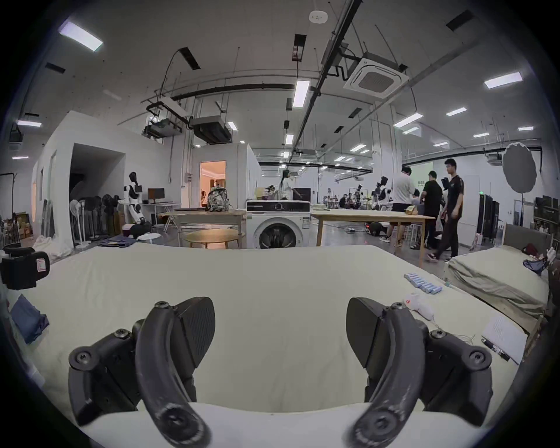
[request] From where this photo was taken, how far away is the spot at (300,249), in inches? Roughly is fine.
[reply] 40in
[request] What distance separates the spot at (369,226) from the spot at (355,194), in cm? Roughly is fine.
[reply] 287cm
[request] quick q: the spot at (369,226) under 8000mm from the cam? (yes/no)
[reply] Yes
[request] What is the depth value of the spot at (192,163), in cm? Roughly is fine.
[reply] 589cm
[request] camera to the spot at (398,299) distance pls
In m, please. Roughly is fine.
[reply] 0.42m
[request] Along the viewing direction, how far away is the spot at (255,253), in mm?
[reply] 927mm
